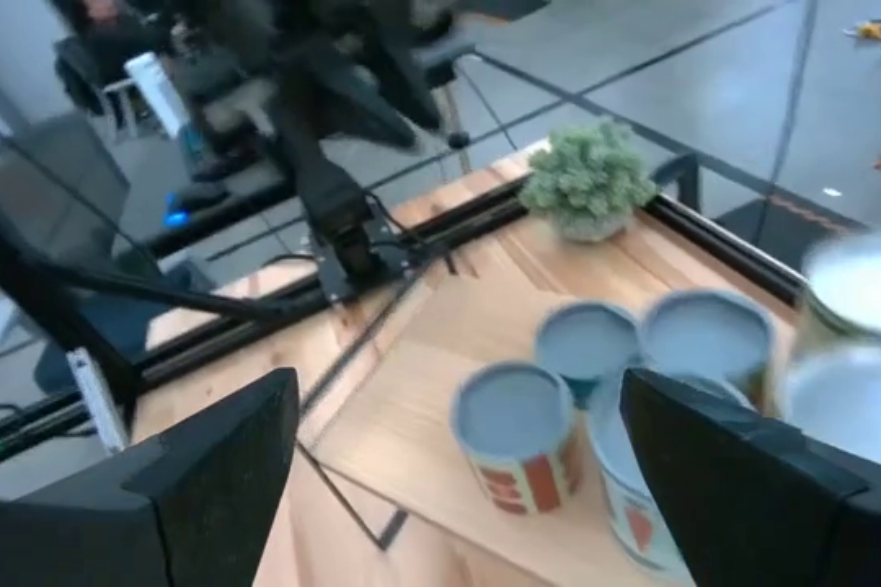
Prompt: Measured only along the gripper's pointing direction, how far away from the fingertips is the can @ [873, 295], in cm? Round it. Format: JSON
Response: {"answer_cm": 11}

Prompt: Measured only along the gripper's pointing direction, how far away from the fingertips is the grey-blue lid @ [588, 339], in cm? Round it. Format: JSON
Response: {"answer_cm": 21}

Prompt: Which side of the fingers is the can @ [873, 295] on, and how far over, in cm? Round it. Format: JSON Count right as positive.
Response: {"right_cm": 18}

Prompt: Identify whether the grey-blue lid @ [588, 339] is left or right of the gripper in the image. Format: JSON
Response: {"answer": "right"}

